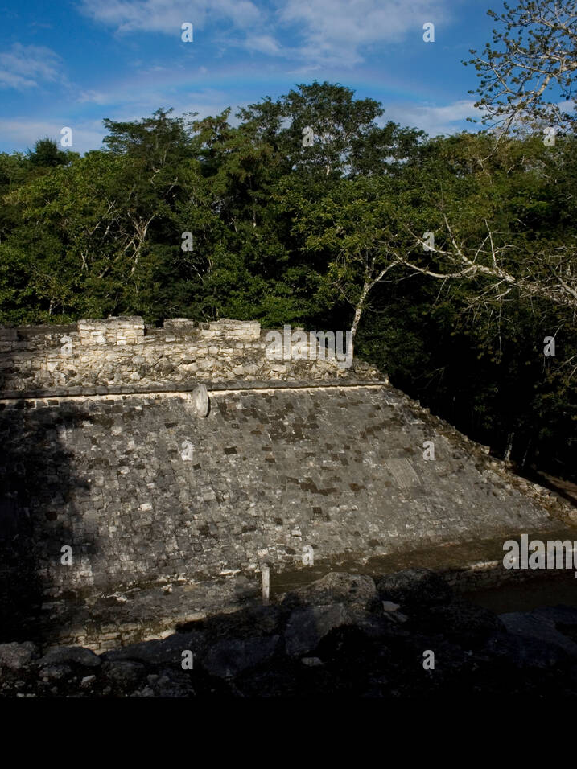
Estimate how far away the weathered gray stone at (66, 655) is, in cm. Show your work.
Endpoints: (39, 659), (101, 662)
True span ≈ 37.5 cm
Apparent span = √((101 − 39)² + (662 − 659)²) = 62 px
Focal length ≈ 640 px
Depth = focal length × true span ÷ apparent span = 640 × 37.5 ÷ 62 = 387.1 cm
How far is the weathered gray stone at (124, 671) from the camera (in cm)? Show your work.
Endpoints: (104, 672), (145, 672)
True span ≈ 23.8 cm
Apparent span = 145 − 104 = 41 px
Depth = focal length × true span ÷ apparent span = 640 × 23.8 ÷ 41 = 371.5 cm
